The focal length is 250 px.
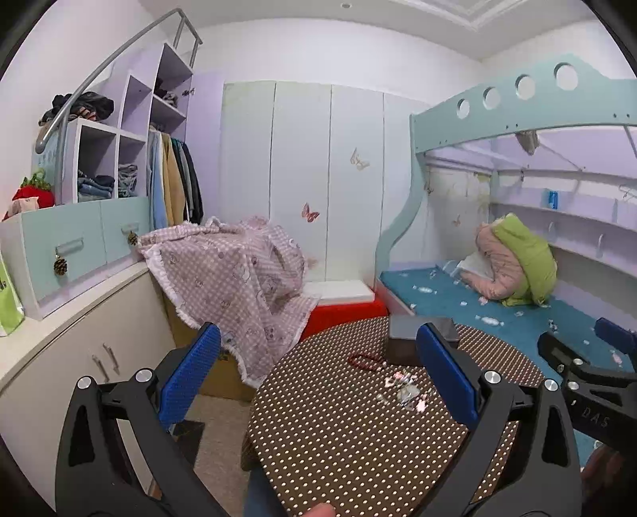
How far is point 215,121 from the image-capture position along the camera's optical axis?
1.322 meters

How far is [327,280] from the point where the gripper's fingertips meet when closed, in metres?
1.651

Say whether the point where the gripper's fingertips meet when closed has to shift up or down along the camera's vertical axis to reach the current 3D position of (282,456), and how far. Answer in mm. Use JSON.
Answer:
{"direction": "down", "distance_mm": 223}

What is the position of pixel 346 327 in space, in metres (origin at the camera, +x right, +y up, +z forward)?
(0.066, -0.173, 0.574)

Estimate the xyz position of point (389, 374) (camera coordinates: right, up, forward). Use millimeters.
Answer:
(129, -217, 400)

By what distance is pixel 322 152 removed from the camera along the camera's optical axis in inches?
60.96

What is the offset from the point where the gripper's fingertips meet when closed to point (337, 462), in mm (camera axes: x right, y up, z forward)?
(23, -225, 96)

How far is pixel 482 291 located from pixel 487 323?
1.180 feet

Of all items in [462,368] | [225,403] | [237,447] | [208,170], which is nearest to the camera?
[462,368]

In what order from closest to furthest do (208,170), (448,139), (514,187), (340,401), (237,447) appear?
(340,401) < (237,447) < (448,139) < (208,170) < (514,187)

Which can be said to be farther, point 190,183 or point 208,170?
point 208,170

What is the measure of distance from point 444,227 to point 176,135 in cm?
210.5

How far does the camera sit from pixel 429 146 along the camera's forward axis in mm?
1379

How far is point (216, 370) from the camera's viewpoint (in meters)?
1.022

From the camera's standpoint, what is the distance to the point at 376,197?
1.669 meters

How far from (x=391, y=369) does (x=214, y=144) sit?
1.567 metres

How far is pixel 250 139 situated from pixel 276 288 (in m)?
1.012

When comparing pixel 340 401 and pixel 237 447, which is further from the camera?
pixel 237 447

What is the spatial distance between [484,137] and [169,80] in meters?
1.966

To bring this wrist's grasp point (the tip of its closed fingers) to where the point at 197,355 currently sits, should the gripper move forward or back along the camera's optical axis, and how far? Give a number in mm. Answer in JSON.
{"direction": "back", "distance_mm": 46}

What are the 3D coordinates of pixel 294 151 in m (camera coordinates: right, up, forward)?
(-0.163, 0.703, 1.522)

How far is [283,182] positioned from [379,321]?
123.6 centimetres

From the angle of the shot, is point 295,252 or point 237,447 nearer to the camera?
point 237,447

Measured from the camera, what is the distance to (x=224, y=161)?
146.3 centimetres

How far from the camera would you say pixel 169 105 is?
100.2 centimetres

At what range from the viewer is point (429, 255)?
1.828 metres

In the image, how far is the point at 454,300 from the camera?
4.251ft
